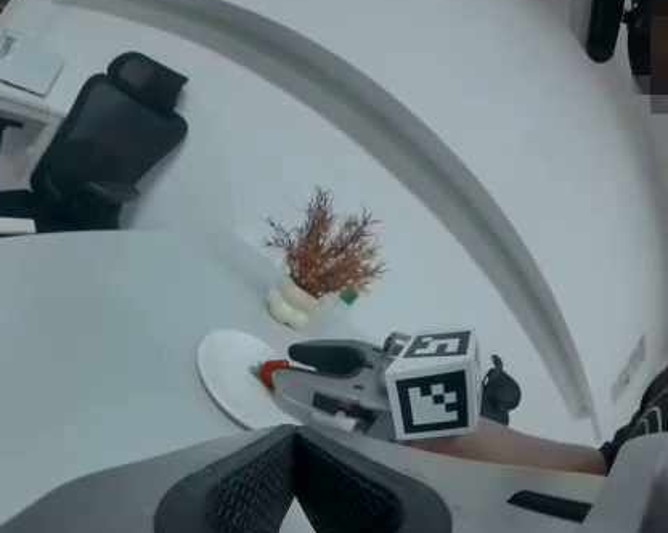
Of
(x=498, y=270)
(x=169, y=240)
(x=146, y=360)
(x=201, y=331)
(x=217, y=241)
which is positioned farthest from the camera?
(x=498, y=270)

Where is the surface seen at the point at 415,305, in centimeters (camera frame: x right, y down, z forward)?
(35.4, 16.3, 104.3)

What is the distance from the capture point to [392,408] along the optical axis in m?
0.167

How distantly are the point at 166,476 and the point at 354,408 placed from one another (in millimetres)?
186

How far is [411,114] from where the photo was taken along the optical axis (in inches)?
31.16

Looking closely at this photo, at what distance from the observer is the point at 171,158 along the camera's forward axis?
0.822m

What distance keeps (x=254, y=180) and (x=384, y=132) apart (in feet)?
1.749

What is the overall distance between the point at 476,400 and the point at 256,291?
45.3 centimetres

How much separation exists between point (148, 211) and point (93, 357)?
977 mm

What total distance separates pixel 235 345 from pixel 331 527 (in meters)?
0.239

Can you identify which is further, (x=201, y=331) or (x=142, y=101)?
(x=142, y=101)

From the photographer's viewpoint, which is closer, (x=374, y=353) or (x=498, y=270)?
(x=374, y=353)

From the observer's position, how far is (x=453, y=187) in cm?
98.6

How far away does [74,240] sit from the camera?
0.195m

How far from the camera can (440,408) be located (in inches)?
6.26

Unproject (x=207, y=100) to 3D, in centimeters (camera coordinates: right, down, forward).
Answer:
(-46.2, -68.6, 81.4)

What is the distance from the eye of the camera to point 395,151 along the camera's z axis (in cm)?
94.2

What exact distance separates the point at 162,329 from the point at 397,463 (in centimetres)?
24.2

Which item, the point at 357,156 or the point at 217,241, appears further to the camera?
the point at 357,156

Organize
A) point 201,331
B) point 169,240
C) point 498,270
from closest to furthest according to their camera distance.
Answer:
point 201,331 → point 169,240 → point 498,270

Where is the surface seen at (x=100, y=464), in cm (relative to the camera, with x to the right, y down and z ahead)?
(-12.7, 10.7, 6.7)

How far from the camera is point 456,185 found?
966mm

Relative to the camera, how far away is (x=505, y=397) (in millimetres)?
946
